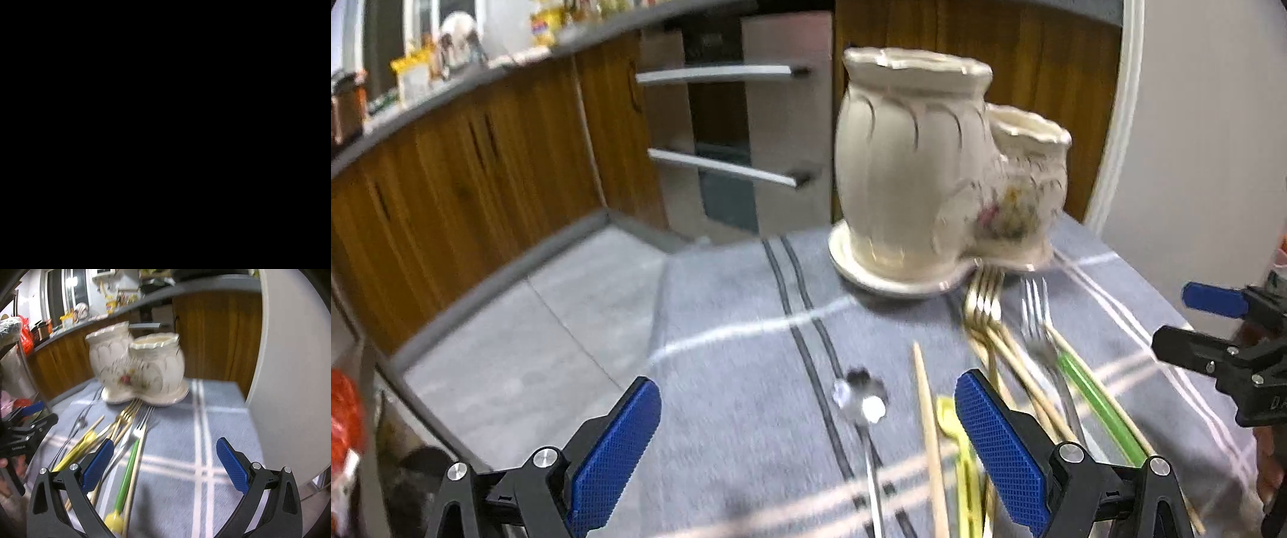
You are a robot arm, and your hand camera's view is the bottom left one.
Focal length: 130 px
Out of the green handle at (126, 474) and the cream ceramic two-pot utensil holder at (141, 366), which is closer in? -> The green handle.
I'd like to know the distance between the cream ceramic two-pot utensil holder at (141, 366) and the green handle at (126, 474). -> 15.5 cm.
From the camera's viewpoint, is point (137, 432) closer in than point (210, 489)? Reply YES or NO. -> NO.
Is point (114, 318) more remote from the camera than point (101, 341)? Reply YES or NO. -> YES.
